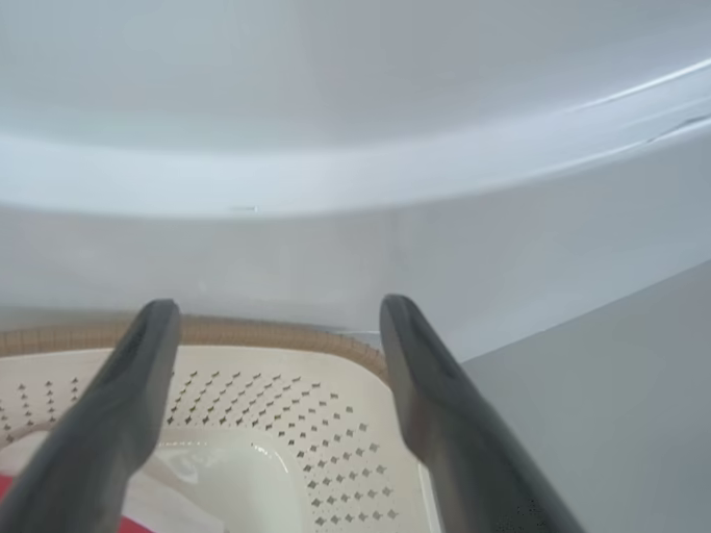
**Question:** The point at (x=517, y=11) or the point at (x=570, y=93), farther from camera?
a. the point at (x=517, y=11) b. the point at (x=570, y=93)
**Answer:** b.

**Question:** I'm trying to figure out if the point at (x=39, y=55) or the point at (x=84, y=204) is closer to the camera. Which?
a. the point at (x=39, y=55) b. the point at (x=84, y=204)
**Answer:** a.

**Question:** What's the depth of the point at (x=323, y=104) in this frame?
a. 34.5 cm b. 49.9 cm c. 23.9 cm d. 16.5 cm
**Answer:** d.

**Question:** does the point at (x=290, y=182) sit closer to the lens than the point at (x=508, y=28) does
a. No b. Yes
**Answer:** a.

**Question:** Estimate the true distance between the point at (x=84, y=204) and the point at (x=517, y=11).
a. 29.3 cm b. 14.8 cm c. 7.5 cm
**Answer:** b.

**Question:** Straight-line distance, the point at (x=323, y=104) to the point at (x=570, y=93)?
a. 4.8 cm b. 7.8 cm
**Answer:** b.

